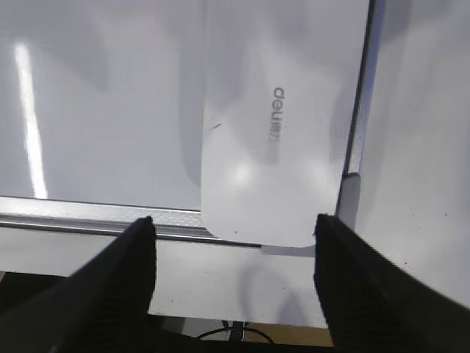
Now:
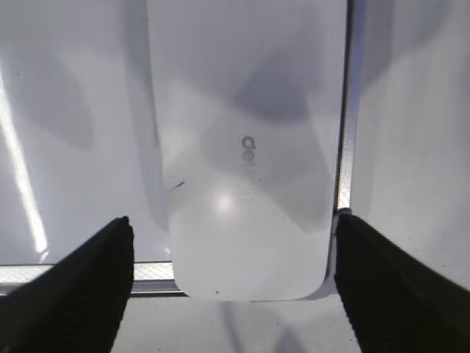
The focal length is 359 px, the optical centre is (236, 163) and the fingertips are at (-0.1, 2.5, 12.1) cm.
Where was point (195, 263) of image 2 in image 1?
[222, 203]
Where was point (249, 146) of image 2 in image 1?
[279, 96]
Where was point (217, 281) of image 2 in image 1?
[239, 223]
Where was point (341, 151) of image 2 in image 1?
[355, 116]
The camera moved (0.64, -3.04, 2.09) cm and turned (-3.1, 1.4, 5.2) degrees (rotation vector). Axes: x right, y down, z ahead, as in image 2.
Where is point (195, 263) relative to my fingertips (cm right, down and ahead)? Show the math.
Match in image 1: (222, 203)
Lens distortion: small
Without the rotation = (222, 203) rotated by (3.1, -1.4, -5.2) degrees = (216, 185)
Disparity in y = 185 − 263 = -78 px
Pixels from centre = 185 − 163 = 22 px
Depth = (focal length × move down − pixels from centre × move ahead) / disparity = (359 × (-3.04) − 22 × 2.09) / (-78) = (-1091.36 − 45.98) / (-78) = -1137.34 / (-78) = 14.6 cm
Right of the camera = (x − centre x) × depth / focal length = (195 − 236) × 14.6 / 359 = -1.7 cm
Down from the camera = (y − centre y) × depth / focal length = (263 − 163) × 14.6 / 359 = 4.1 cm
From the fingertips = (right, down, depth) − fingertips = (-1.7, 4.1, 14.6) − (-0.1, 2.5, 12.1) = (-1.6, 1.6, 2.5) cm
If I closed now, would that point be between the fingertips? no
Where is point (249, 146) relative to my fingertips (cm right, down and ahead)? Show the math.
Match in image 1: (279, 96)
Lens distortion: small
Without the rotation = (279, 96) rotated by (3.1, -1.4, -5.2) degrees = (263, 73)
Disparity in y = 73 − 146 = -73 px
Pixels from centre = 73 − 163 = -90 px
Depth = (focal length × move down − pixels from centre × move ahead) / disparity = (359 × (-3.04) − (-90) × 2.09) / (-73) = (-1091.36 − (-188.1)) / (-73) = -903.26 / (-73) = 12.4 cm
Right of the camera = (x − centre x) × depth / focal length = (249 − 236) × 12.4 / 359 = 0.4 cm
Down from the camera = (y − centre y) × depth / focal length = (146 − 163) × 12.4 / 359 = -0.6 cm
From the fingertips = (right, down, depth) − fingertips = (0.4, -0.6, 12.4) − (-0.1, 2.5, 12.1) = (0.5, -3.1, 0.3) cm
If I closed now, would that point be between the fingertips? no
